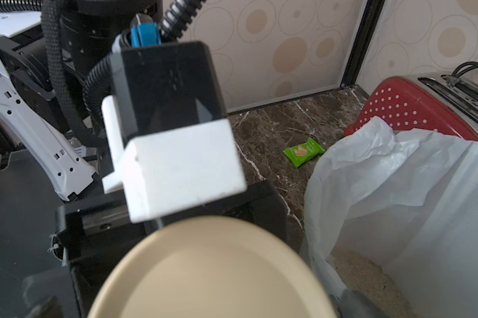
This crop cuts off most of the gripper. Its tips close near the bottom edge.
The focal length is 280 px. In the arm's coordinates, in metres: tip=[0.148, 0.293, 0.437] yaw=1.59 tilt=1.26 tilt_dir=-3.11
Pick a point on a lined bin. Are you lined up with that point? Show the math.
Lined bin: pixel (455, 210)
Where the gripper would land, going straight down: below the picture
Error right in the picture ≈ 0.306 m
Error up in the picture ≈ 0.169 m
Picture right, in the arm's axes = (cos(yaw), sin(yaw)) = (cos(1.59), sin(1.59)) = (-0.019, 1.000)
Picture up, in the arm's axes = (-sin(yaw), cos(yaw)) = (-1.000, -0.019)
Move = error right × picture right + error up × picture up = 0.306 × (-0.019, 1.000) + 0.169 × (-1.000, -0.019) = (-0.175, 0.303) m
New position = tip + move = (0.148, 0.293) + (-0.175, 0.303) = (-0.027, 0.596) m
Length of the move = √((-0.175)² + 0.303²) = 0.350 m
Lined up (within 0.02 m)? 0.350 ≥ 0.02, so no
